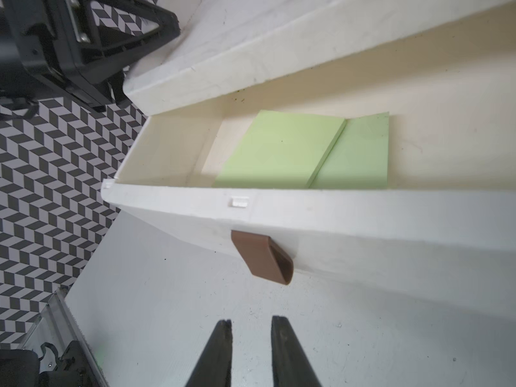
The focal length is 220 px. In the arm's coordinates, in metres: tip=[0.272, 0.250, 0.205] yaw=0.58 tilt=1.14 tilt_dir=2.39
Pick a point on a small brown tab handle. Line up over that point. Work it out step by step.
Small brown tab handle: at (267, 260)
Spot straight below the gripper: (319, 349)
Gap right in the picture ≈ 0.015 m, ignoring height (the point only appears left of the landing spot because of the viewpoint)
Gap up in the picture ≈ 0.023 m
Picture right, in the arm's axes = (cos(yaw), sin(yaw)) = (cos(0.58), sin(0.58)) = (0.836, 0.548)
Picture up, in the arm's axes = (-sin(yaw), cos(yaw)) = (-0.548, 0.836)
Move = gap right × picture right + gap up × picture up = 0.015 × (0.836, 0.548) + 0.023 × (-0.548, 0.836) = (0.000, 0.027) m
Target = tip + move = (0.272, 0.250) + (0.000, 0.027) = (0.272, 0.277) m
Distance to move = √(0.000² + 0.027²) = 0.027 m
Already lined up (within 0.02 m)? 0.027 ≥ 0.02, so no
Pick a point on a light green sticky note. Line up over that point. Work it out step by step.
Light green sticky note: at (353, 168)
Spot straight below the gripper: (319, 349)
Gap right in the picture ≈ 0.066 m
Gap up in the picture ≈ 0.077 m
Picture right, in the arm's axes = (cos(yaw), sin(yaw)) = (cos(0.58), sin(0.58)) = (0.836, 0.548)
Picture up, in the arm's axes = (-sin(yaw), cos(yaw)) = (-0.548, 0.836)
Move = gap right × picture right + gap up × picture up = 0.066 × (0.836, 0.548) + 0.077 × (-0.548, 0.836) = (0.013, 0.101) m
Target = tip + move = (0.272, 0.250) + (0.013, 0.101) = (0.285, 0.351) m
Distance to move = √(0.013² + 0.101²) = 0.102 m
Already lined up (within 0.02 m)? 0.102 ≥ 0.02, so no
